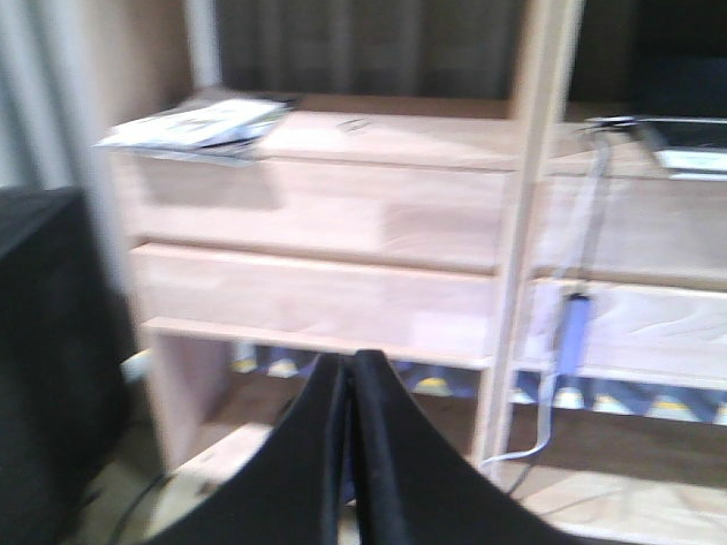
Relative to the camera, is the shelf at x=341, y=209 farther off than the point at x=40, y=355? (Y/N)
N

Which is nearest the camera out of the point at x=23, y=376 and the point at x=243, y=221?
The point at x=243, y=221

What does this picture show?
A blurry indoor view of a pale wooden structure with papers on its top, a pale upright post, hanging cables with a blue object, and the dark tips of a gripper at the bottom.

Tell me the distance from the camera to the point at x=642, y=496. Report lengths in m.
Approx. 1.074 m

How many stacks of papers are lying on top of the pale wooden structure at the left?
There is one stack of papers.

